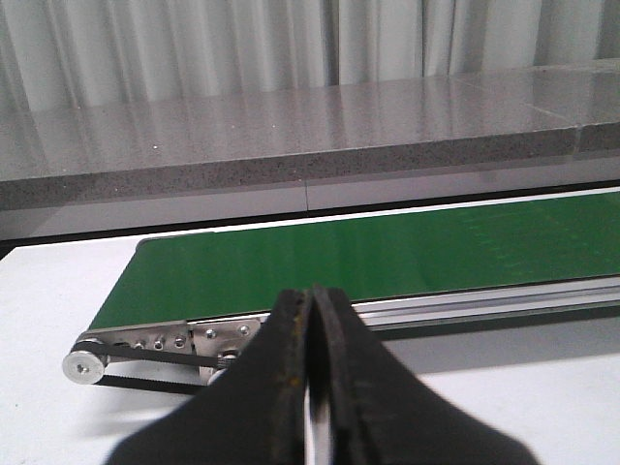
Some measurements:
Operator: Let me know the depth of point (356, 205). Use a full sentence.
Robot: Looking through the camera, point (356, 205) is about 0.689 m away.
Operator: Which is the more faraway one, point (154, 319) or point (405, 73)? Use a full sentence.
Robot: Of point (154, 319) and point (405, 73), the camera is farther from point (405, 73).
Operator: Depth of point (418, 239) from the viewer? Use a full sentence.
Robot: The camera is separated from point (418, 239) by 0.437 m.
Operator: Range to point (604, 290)? Use a full sentence.
Robot: The depth of point (604, 290) is 0.355 m.
